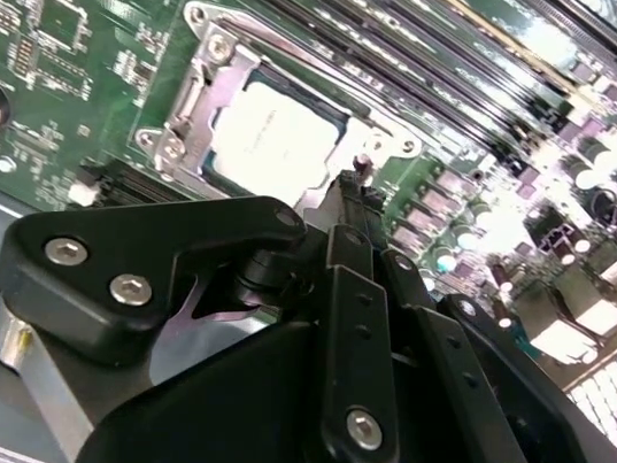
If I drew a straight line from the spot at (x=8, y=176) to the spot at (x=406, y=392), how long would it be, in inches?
8.2 in.
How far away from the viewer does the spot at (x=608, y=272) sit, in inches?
7.5 in.
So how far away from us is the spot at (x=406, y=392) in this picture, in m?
0.083 m.
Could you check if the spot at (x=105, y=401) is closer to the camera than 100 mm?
Yes.
